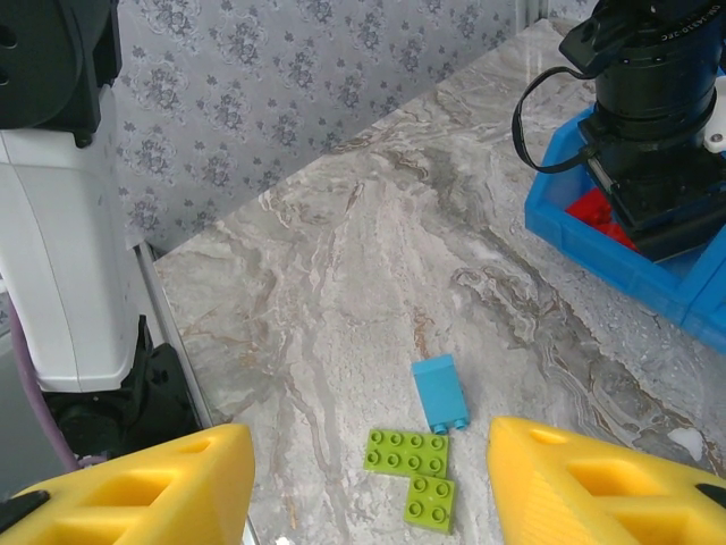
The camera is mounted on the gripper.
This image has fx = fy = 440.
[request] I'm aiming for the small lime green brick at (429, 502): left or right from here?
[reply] right
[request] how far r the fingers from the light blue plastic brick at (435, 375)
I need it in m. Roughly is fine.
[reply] 0.25
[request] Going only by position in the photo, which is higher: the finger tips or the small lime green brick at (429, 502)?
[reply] The finger tips
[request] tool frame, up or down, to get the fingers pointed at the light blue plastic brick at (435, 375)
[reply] down
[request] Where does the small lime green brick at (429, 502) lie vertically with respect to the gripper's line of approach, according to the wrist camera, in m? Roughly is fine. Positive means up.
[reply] -0.20
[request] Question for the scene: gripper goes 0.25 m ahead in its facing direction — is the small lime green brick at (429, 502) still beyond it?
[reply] No
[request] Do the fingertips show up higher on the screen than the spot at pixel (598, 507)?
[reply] Yes
